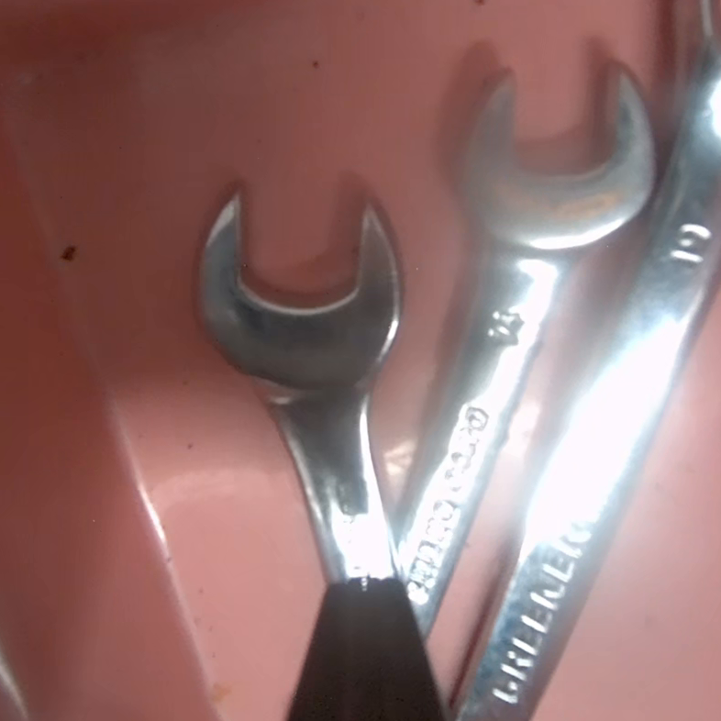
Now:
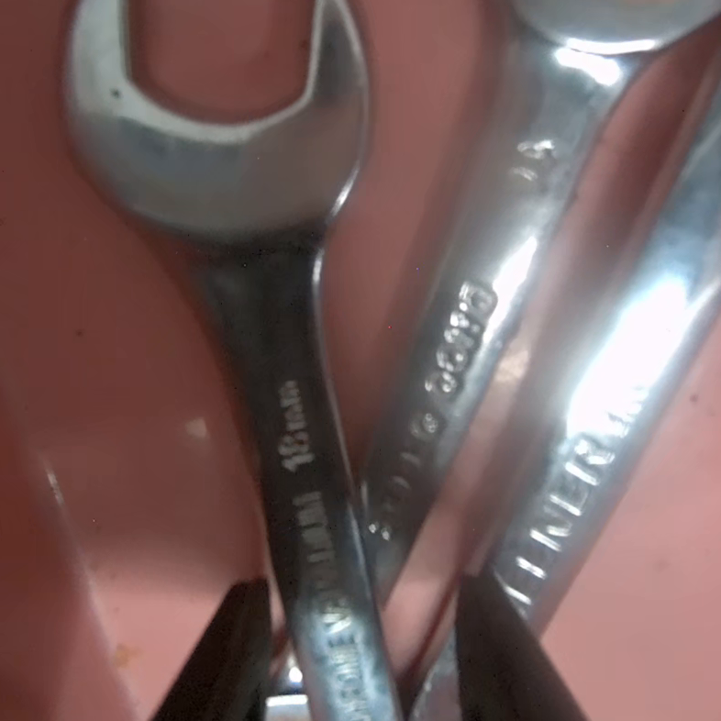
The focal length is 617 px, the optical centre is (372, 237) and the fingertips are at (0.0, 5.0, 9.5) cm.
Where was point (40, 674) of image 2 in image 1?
[154, 708]
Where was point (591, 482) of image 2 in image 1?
[574, 555]
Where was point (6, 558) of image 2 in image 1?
[139, 612]
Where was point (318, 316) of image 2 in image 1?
[365, 436]
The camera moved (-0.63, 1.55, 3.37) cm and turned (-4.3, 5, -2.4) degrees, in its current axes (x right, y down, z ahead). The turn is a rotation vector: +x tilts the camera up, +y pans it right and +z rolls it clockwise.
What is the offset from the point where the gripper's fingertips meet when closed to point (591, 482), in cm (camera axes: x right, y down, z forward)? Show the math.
In image 1: (574, 555)
Lens distortion: small
Corrected for the turn = (574, 555) rotated by (4.3, -5, 2.4) degrees = (498, 499)
Parallax in x = 498 − 591 = -93 px
Pixels from centre = 498 − 372 = 126 px
Depth = (focal length × move right − pixels from centre × move ahead) / parallax = (617 × (-0.63) − 126 × 3.37) / (-93) = (-388.71 − 424.62) / (-93) = -813.33 / (-93) = 8.7 cm
Right of the camera ≈ 3.1 cm
Down from the camera ≈ 3.3 cm
From the fingertips = (right, down, depth) − fingertips = (3.1, 3.3, 8.7) − (0.0, 5.0, 9.5) = (3.1, -1.7, -0.8) cm
Between the fingers? no
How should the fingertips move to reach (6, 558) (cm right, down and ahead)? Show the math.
In image 1: (139, 612)
Lens distortion: small
Corrected for the turn = (139, 612) rotated by (4.3, -5, 2.4) degrees = (72, 553)
Parallax in x = 72 − 6 = 66 px
Pixels from centre = 72 − 372 = -300 px
Depth = (focal length × move right − pixels from centre × move ahead) / parallax = (617 × (-0.63) − (-300) × 3.37) / 66 = (-388.71 − (-1011)) / 66 = 622.29 / 66 = 9.4 cm
Right of the camera ≈ -5.6 cm
Down from the camera ≈ 4.6 cm
From the fingertips = (right, down, depth) − fingertips = (-5.6, 4.6, 9.4) − (0.0, 5.0, 9.5) = (-5.6, -0.4, -0.1) cm
Between the fingers? no
